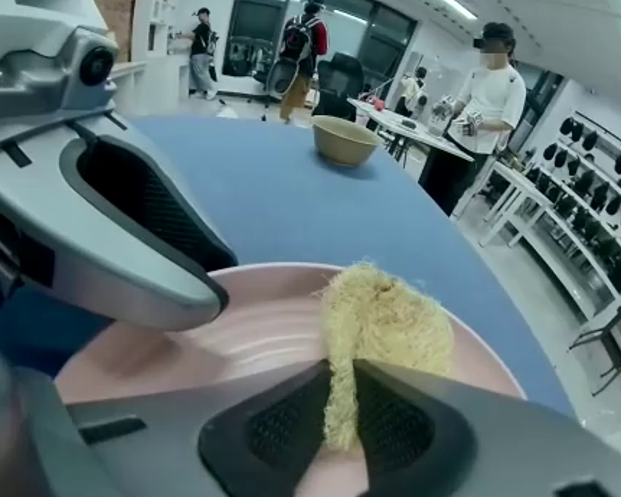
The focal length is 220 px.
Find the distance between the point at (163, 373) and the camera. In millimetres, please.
88 millimetres
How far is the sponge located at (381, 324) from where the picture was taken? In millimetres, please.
110 millimetres
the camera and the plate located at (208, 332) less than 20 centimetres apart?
yes
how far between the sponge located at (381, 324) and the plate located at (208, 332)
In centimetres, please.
9.2 centimetres
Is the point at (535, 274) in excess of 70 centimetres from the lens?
yes
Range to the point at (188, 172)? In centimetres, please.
23.3 centimetres
